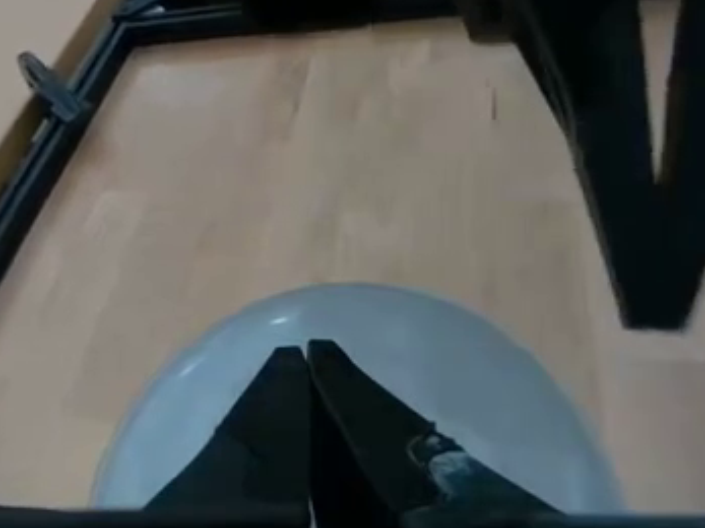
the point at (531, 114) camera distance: 36.7 cm
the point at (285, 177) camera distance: 36.5 cm
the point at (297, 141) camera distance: 38.2 cm
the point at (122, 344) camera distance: 30.4 cm
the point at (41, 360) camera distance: 30.5 cm
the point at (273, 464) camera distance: 6.6 cm
